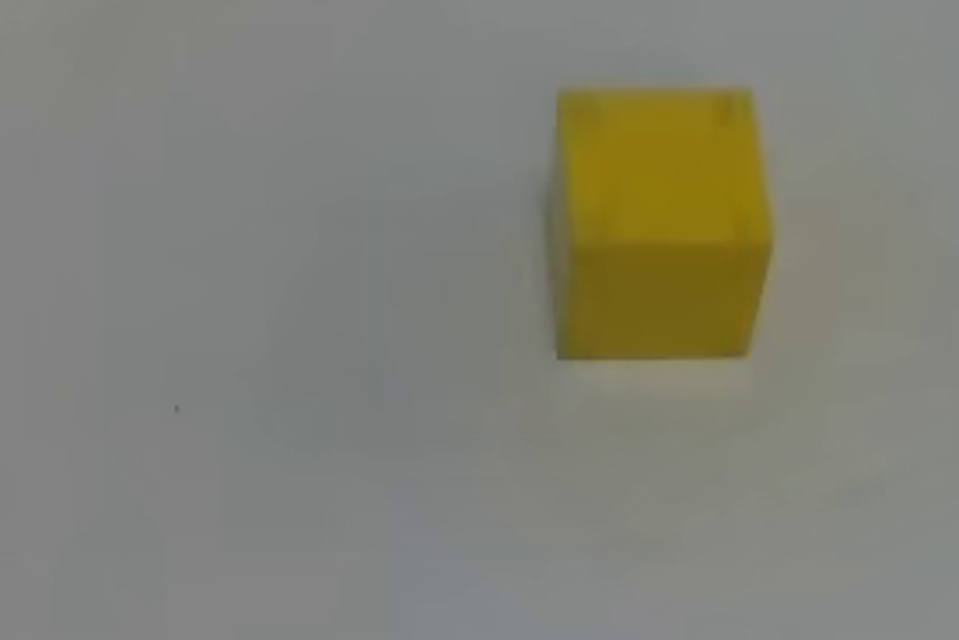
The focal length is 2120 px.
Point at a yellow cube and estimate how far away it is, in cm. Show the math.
Pixel: (663, 229)
Endpoints: (661, 92), (661, 358)
Size in pixels = 358 - 92 = 266 px
True size ≈ 5.5 cm
Distance from the camera = focal length · true size / size in pixels = 2120 · 5.5 / 266 = 43.8 cm
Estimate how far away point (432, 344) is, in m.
0.441
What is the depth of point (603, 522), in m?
0.418
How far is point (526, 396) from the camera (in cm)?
43.5
